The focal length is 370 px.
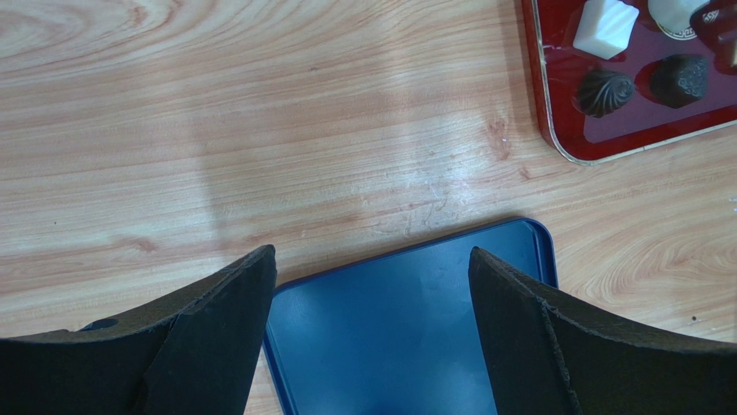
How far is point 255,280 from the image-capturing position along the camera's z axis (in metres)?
0.123

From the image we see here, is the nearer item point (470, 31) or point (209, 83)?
point (209, 83)

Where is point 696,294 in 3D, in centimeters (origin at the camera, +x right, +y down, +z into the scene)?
(24.8, 6.4, 28.4)

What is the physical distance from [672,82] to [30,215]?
14.53 inches

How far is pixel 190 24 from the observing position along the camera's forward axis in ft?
0.604

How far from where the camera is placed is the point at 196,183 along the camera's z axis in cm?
19.8

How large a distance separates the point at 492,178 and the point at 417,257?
0.221 ft

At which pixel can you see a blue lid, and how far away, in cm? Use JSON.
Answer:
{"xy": [406, 320], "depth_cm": 23.7}

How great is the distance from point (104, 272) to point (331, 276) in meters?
0.121

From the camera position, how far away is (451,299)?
0.792ft

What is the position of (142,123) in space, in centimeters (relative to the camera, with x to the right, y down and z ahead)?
(-11.7, -4.5, 18.8)

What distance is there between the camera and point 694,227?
0.892 feet

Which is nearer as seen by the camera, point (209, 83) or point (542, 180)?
point (209, 83)

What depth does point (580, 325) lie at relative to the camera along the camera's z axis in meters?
0.075

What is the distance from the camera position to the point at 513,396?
101 mm

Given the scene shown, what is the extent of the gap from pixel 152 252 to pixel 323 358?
0.381 ft

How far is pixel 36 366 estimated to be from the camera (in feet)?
0.151

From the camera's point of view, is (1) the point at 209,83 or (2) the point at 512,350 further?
(1) the point at 209,83
